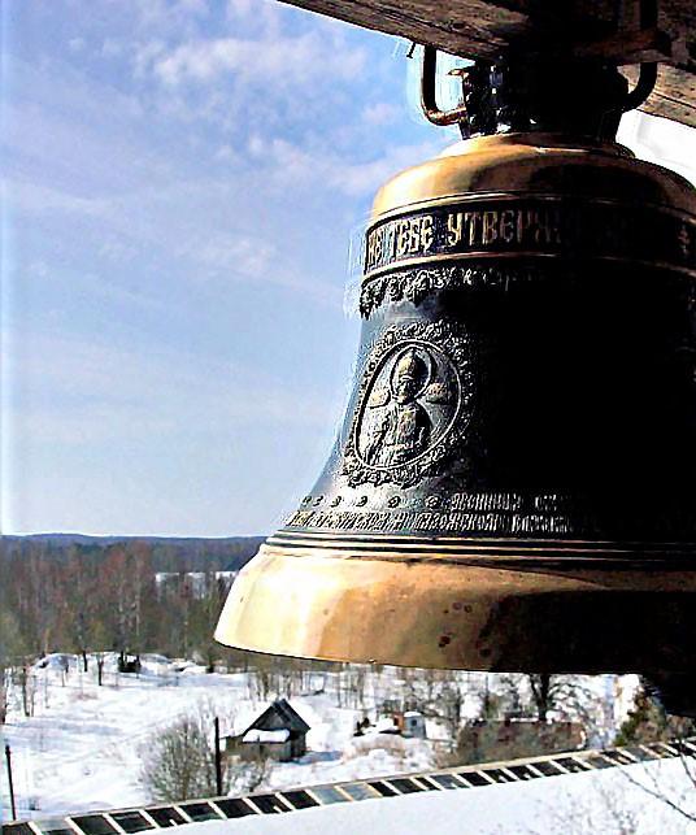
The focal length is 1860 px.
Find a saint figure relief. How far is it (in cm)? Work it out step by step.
Location: (401, 414)
Endpoints: (390, 465), (416, 351)
Apparent size = √((416 - 390)² + (465 - 351)²) = 117 px
Physical size ≈ 17.3 cm
Distance from the camera = focal length × physical size / apparent size = 1860 × 17.3 / 117 = 275.0 cm
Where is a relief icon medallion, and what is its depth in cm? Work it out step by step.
Location: (410, 405)
Endpoints: (378, 483), (443, 324)
Apparent size = √((443 - 378)² + (483 - 324)²) = 172 px
Physical size ≈ 25.5 cm
Distance from the camera = focal length × physical size / apparent size = 1860 × 25.5 / 172 = 275.8 cm
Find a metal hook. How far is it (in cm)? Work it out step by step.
Location: (431, 96)
Endpoints: (423, 47), (446, 124)
Apparent size = √((446 - 423)² + (124 - 47)²) = 80 px
Physical size ≈ 12.2 cm
Distance from the camera = focal length × physical size / apparent size = 1860 × 12.2 / 80 = 283.6 cm
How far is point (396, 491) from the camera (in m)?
2.70
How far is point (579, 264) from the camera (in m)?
2.71
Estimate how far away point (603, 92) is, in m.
2.79
